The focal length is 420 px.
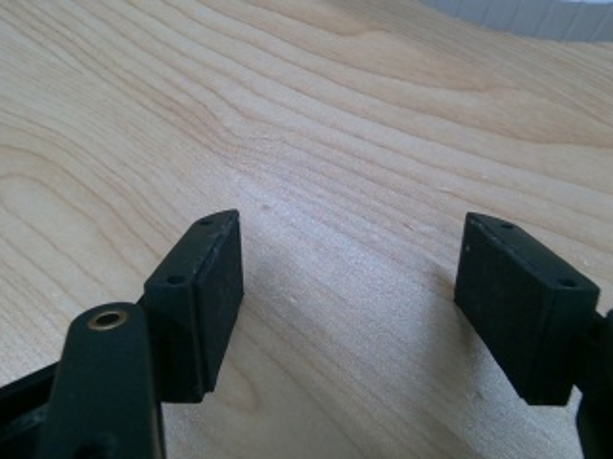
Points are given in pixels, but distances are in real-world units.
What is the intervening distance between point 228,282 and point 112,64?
112 millimetres

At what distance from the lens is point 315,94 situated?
14.2cm

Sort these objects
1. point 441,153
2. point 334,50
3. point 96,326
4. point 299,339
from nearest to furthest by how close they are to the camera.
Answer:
point 96,326 < point 299,339 < point 441,153 < point 334,50

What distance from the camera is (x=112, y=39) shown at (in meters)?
0.158

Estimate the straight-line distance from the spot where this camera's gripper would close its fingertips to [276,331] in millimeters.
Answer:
28

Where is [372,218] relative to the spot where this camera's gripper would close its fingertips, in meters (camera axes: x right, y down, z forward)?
(0.007, -0.009, 0.006)

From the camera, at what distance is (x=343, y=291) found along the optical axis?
0.108 metres

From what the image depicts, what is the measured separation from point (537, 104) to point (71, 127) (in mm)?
155

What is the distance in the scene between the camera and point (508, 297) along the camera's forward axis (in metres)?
0.075

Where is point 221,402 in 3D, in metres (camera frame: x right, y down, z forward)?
(-0.019, 0.040, 0.095)

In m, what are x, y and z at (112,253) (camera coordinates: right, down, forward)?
(-0.053, 0.007, 0.115)

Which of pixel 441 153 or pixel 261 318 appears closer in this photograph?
pixel 261 318

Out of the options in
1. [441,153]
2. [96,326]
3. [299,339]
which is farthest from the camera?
[441,153]

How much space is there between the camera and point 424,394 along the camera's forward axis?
0.095 m

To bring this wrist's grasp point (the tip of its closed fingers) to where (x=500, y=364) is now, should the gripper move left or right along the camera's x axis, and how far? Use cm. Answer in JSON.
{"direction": "right", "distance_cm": 2.5}

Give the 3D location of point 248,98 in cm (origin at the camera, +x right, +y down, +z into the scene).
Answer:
(-2.0, -4.4, 14.2)

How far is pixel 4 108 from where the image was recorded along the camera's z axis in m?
0.141

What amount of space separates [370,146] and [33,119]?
11.1 cm

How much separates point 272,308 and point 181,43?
110mm

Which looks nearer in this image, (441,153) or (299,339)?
(299,339)

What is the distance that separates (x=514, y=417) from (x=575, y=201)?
0.066 m

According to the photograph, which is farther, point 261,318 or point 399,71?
point 399,71

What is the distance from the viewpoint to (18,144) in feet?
0.439

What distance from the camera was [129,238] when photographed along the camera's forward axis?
0.117 meters

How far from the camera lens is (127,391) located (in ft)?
0.167

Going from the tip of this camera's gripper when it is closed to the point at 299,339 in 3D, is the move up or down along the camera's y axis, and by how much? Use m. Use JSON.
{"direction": "down", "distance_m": 0.020}

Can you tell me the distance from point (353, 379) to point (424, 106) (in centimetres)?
9.2
